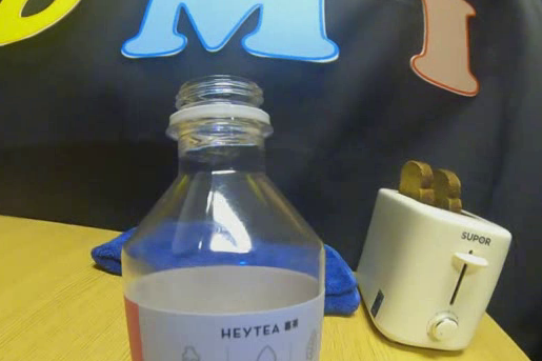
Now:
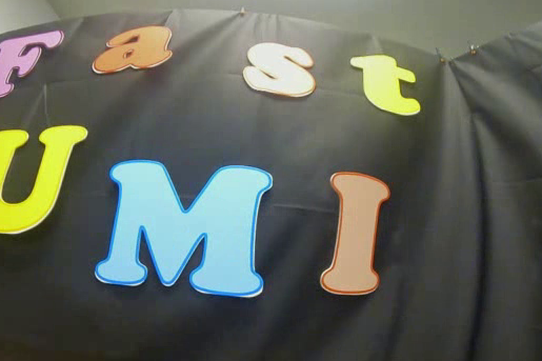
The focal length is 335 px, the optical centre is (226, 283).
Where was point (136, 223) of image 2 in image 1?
[174, 2]
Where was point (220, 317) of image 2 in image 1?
[283, 89]
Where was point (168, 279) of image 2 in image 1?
[214, 44]
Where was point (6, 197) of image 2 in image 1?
[26, 13]
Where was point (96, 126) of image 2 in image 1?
out of view
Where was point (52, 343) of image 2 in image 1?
[62, 145]
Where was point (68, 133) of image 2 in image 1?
out of view
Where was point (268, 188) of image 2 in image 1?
out of view
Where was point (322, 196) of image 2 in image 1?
out of view
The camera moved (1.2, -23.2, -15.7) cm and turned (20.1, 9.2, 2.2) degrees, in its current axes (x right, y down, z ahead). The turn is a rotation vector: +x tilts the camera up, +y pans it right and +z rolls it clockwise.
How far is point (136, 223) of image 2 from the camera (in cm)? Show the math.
In image 1: (174, 2)
Lens distortion: too large to triangulate
Estimated depth ≈ 64.9 cm
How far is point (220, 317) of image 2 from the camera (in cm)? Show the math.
In image 1: (283, 89)
Lens distortion: too large to triangulate
Estimated depth ≈ 64.7 cm
